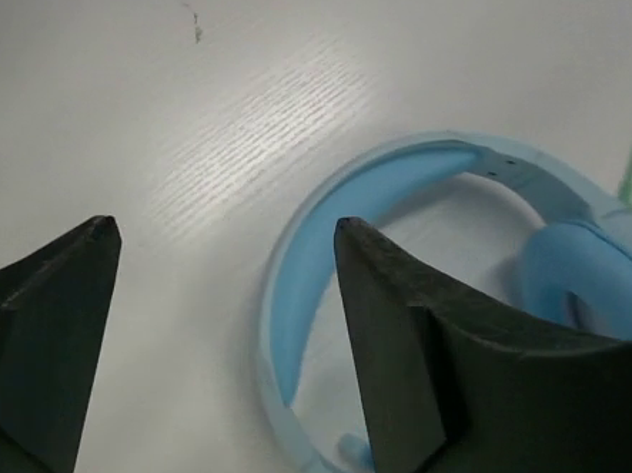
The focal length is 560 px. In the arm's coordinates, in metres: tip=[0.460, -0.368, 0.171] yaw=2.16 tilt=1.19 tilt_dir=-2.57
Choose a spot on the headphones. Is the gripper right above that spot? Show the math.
Headphones: pixel (598, 254)
Spot straight below the gripper: (220, 279)
Error right in the picture ≈ 0.152 m
Error up in the picture ≈ 0.003 m
Picture right, in the arm's axes = (cos(yaw), sin(yaw)) = (cos(2.16), sin(2.16)) = (-0.556, 0.831)
Picture up, in the arm's axes = (-sin(yaw), cos(yaw)) = (-0.831, -0.556)
Move = error right · picture right + error up · picture up = 0.152 · (-0.556, 0.831) + 0.003 · (-0.831, -0.556) = (-0.087, 0.125) m
Goal = tip + move = (0.460, -0.368) + (-0.087, 0.125) = (0.373, -0.243) m
Length of the move = √((-0.087)² + 0.125²) = 0.152 m
Lined up (within 0.02 m)? 0.152 ≥ 0.02, so no
